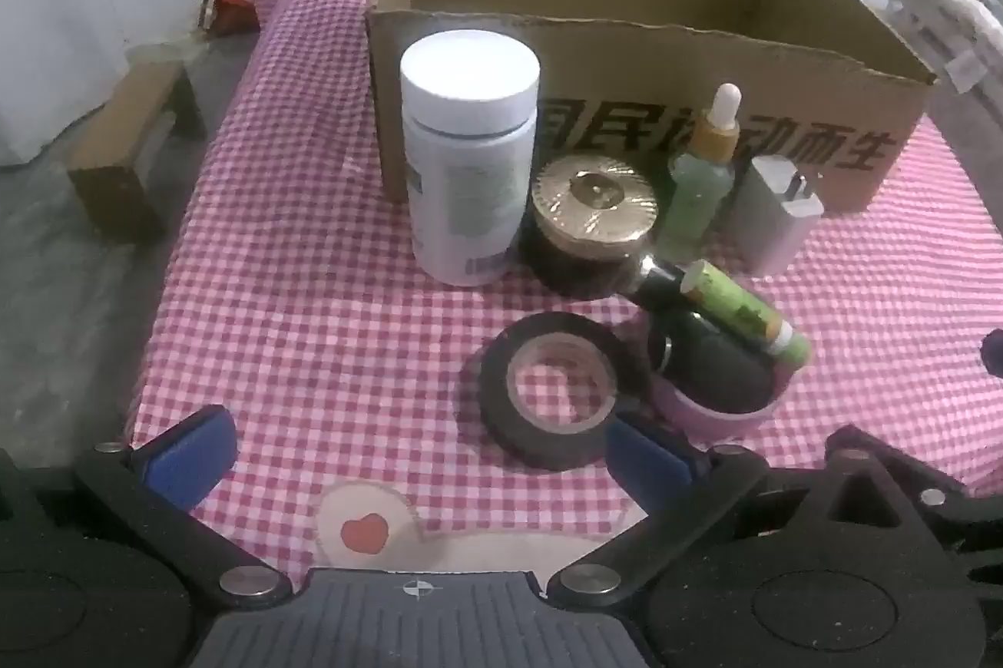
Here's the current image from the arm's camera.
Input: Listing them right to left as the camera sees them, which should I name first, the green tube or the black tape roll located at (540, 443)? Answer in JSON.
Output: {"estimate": "the green tube"}
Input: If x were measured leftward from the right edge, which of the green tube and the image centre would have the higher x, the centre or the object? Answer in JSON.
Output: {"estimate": "the centre"}
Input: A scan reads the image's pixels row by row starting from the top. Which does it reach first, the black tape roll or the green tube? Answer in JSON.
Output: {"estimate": "the green tube"}
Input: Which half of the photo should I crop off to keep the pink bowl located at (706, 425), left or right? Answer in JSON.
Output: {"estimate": "left"}
